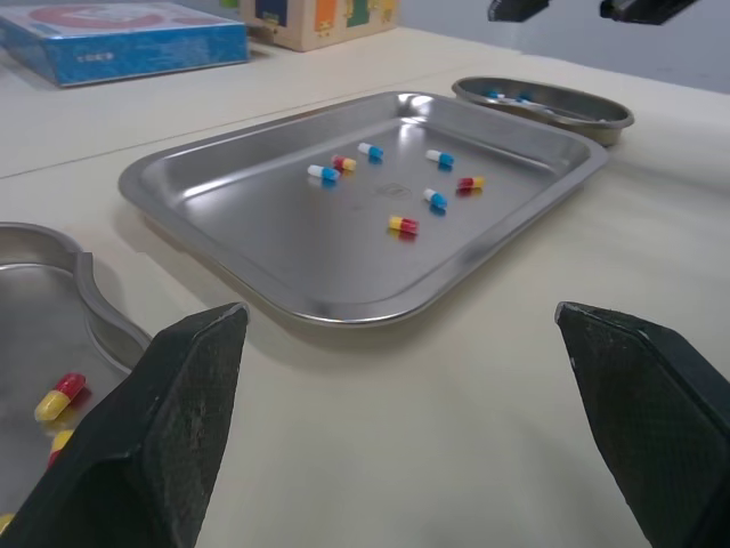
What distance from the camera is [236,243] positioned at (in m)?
0.237

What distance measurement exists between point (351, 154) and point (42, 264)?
0.726ft

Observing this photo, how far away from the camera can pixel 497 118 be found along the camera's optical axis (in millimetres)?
391

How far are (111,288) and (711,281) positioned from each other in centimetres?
30.5

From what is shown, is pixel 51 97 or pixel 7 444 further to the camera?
pixel 51 97

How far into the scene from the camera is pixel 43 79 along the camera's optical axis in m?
0.468

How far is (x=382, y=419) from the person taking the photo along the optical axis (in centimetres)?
15.9

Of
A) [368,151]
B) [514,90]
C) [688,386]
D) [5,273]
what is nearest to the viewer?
[688,386]

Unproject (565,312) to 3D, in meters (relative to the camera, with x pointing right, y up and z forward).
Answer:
(0.044, -0.009, 0.101)

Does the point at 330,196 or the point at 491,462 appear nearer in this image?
the point at 491,462

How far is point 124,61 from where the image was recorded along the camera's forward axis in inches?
18.93

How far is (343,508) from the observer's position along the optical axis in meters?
0.133

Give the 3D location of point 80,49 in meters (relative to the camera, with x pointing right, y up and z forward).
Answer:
(-0.294, 0.227, 0.451)

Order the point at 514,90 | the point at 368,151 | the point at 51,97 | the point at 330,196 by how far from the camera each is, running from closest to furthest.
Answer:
1. the point at 330,196
2. the point at 368,151
3. the point at 51,97
4. the point at 514,90

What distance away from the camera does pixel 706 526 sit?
0.060 metres

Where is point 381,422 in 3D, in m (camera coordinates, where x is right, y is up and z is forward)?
(0.004, -0.052, 0.158)

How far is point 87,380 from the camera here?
16.2cm

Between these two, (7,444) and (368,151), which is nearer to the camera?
(7,444)

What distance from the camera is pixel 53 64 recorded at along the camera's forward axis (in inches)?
17.30

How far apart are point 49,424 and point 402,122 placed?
1.180 ft

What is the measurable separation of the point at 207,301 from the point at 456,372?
0.369 ft

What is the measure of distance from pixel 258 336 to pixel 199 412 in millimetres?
114

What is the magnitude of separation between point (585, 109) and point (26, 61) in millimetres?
602
